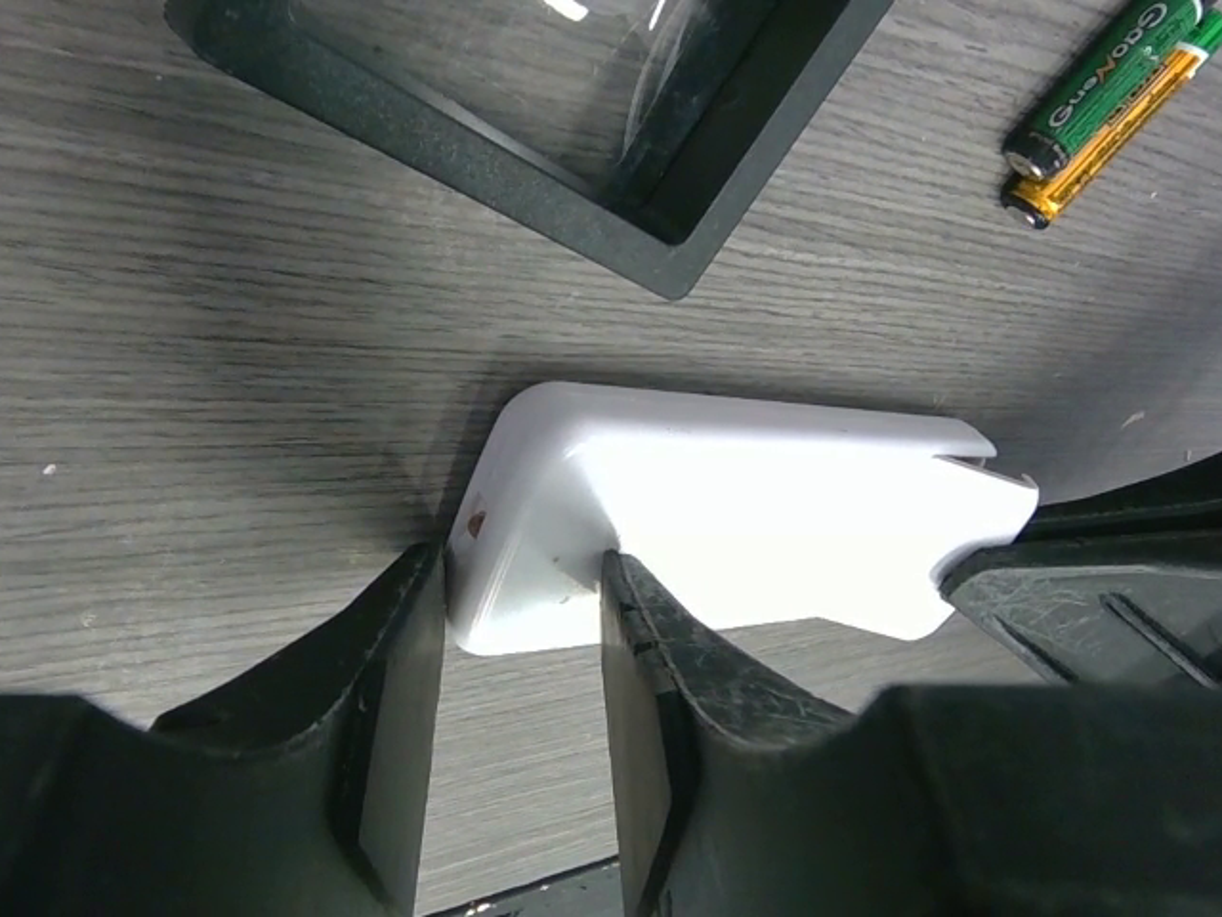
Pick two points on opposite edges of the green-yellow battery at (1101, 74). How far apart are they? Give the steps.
Real span ≈ 1.1 cm
Endpoints: (1081, 55), (1127, 98)
Span in the image = √((1127 − 1081)² + (98 − 55)²) = 63 px
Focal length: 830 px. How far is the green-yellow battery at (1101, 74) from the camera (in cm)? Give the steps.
Distance from the camera = focal length × real span ÷ span in the image = 830 × 1.1 ÷ 63 = 14.5 cm
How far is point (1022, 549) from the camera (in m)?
0.195
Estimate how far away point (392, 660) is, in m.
0.090
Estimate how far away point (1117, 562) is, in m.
0.185
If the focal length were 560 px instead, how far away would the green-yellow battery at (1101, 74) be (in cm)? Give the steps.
Distance from the camera = focal length × real span ÷ span in the image = 560 × 1.1 ÷ 63 = 9.8 cm
